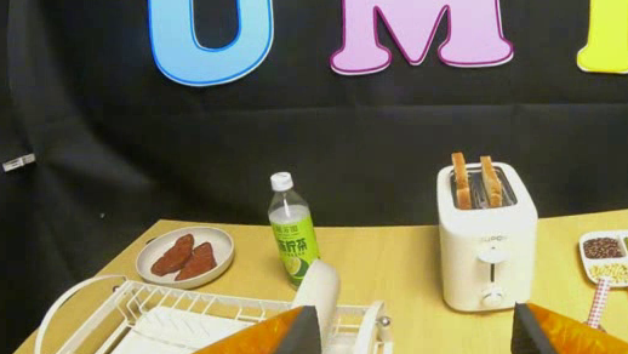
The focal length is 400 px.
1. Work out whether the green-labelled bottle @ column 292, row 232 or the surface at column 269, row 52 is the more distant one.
surface at column 269, row 52
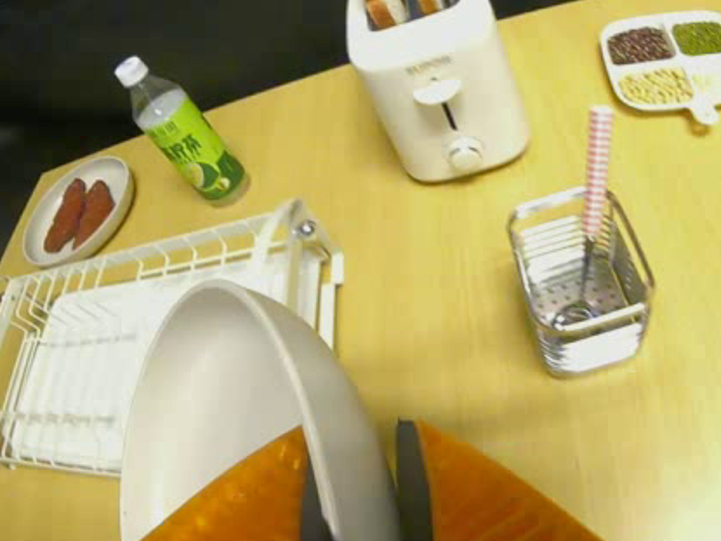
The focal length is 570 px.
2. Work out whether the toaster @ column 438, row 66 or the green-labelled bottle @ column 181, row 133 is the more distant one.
green-labelled bottle
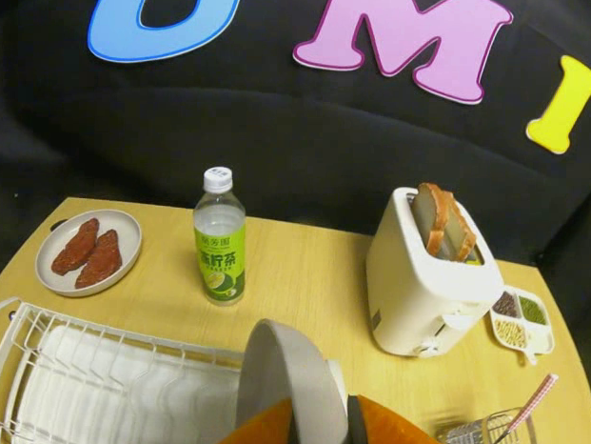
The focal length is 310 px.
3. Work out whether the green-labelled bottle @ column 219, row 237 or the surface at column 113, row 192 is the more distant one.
surface at column 113, row 192
